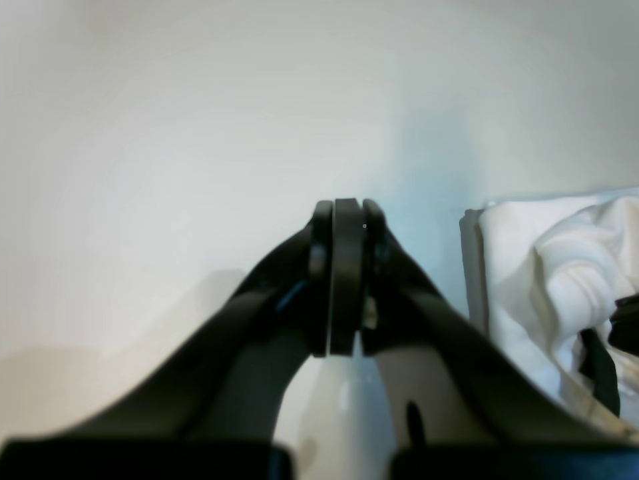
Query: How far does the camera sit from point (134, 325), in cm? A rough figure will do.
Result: about 19 cm
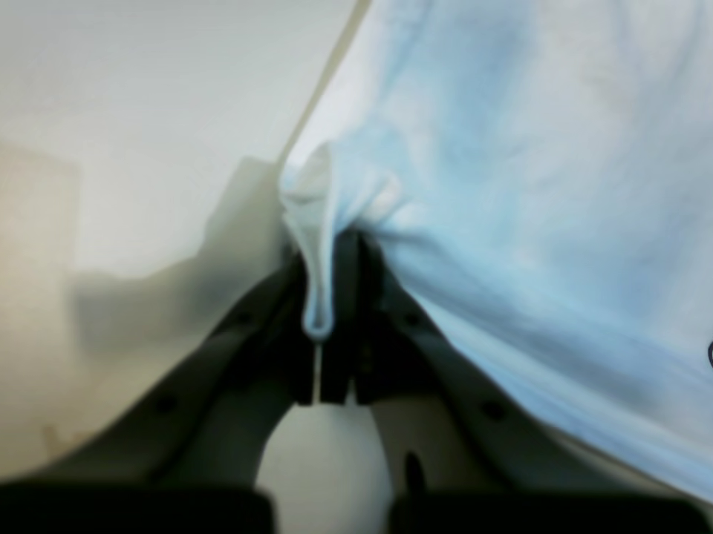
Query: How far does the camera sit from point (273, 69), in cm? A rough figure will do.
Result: about 12 cm
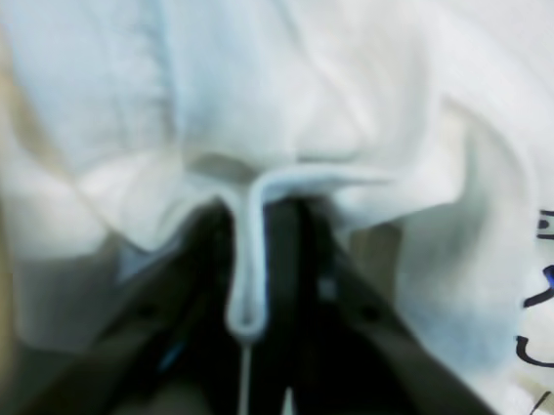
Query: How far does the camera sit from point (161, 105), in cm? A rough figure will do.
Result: about 11 cm
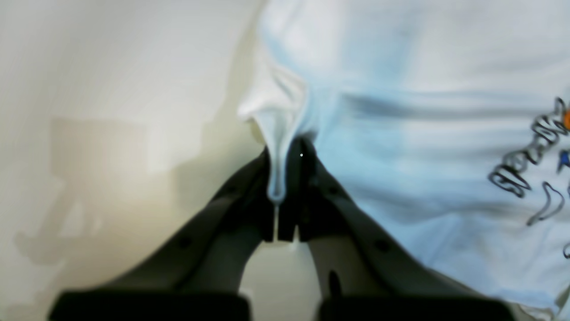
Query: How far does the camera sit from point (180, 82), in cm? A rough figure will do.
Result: about 14 cm
